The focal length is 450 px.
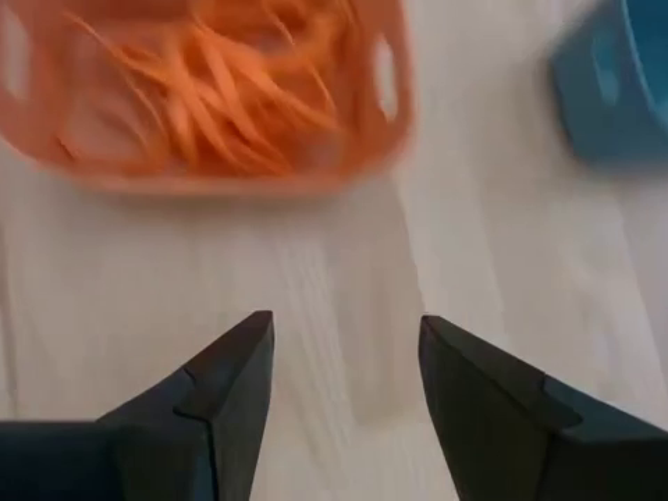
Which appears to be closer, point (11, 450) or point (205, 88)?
point (11, 450)

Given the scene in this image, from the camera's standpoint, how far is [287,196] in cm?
22.4

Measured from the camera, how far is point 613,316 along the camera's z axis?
0.875 ft

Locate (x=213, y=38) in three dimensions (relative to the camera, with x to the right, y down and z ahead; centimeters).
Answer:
(-5.0, -8.9, 18.6)

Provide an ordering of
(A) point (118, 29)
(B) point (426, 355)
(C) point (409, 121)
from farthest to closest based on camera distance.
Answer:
(A) point (118, 29), (C) point (409, 121), (B) point (426, 355)

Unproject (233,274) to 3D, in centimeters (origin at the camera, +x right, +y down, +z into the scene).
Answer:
(-4.7, 1.1, 20.9)

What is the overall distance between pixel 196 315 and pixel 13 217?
8.9 cm

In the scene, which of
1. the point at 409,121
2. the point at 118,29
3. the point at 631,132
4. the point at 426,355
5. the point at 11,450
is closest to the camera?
the point at 11,450

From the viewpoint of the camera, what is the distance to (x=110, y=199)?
199 millimetres

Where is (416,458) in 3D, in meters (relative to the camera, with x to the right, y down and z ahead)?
(0.039, 0.100, 0.218)

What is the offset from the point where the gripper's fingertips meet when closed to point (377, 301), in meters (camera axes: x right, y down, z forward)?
(0.017, 0.006, 0.118)

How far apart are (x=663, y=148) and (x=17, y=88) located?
0.957ft

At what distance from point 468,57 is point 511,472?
254mm

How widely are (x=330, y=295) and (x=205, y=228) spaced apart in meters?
0.07

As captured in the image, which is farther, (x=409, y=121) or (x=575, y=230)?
(x=575, y=230)

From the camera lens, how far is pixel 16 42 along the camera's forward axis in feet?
0.52

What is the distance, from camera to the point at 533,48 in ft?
0.94

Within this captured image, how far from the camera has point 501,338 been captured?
0.799 ft

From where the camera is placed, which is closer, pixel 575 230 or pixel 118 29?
pixel 118 29

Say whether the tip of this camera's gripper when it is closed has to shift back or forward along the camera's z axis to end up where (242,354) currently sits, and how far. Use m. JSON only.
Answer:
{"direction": "back", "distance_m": 0.031}

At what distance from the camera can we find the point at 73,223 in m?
0.19

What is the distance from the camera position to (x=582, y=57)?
0.25 meters

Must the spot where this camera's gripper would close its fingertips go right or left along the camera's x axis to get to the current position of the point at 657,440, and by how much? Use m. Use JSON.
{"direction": "right", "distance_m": 0.028}

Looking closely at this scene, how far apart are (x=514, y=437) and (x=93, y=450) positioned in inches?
2.33

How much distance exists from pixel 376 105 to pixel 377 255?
7.3cm

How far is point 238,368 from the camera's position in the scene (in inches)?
2.84

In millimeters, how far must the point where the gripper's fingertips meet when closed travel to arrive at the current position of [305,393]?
111
